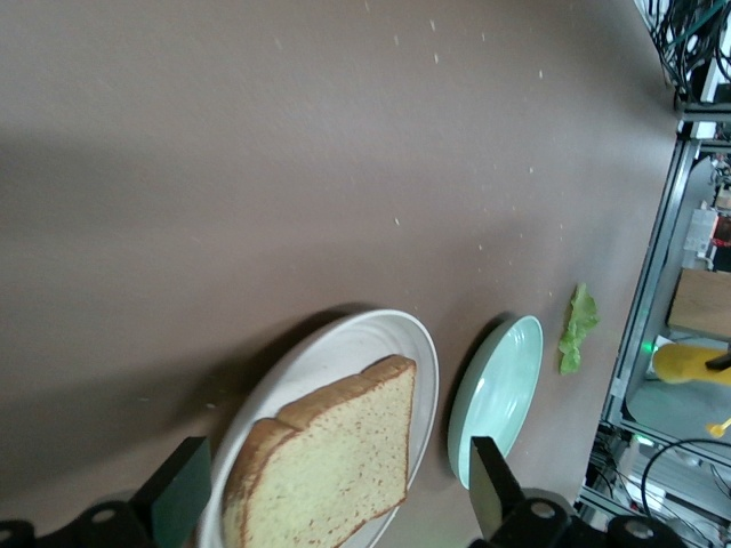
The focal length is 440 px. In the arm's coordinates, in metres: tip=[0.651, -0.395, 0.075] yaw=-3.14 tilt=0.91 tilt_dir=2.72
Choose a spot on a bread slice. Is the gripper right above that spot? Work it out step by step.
Bread slice: at (332, 469)
Where the gripper would land: (218, 365)
Offset right in the image: about 0.047 m
Offset up in the image: about -0.092 m
Image right, in the arm's axes = (cos(yaw), sin(yaw)) = (cos(-3.14), sin(-3.14)) = (-1.000, -0.002)
Image up, in the arm's axes = (-sin(yaw), cos(yaw)) = (0.002, -1.000)
Move = offset right * image right + offset up * image up = 0.047 * (-1.000, -0.002) + (-0.092) * (0.002, -1.000) = (-0.047, 0.092) m
New position = tip + move = (0.651, -0.395) + (-0.047, 0.092) = (0.604, -0.303) m
Length of the move = sqrt((-0.047)^2 + 0.092^2) = 0.103 m
Lined up (within 0.02 m)? 0.103 >= 0.02, so no
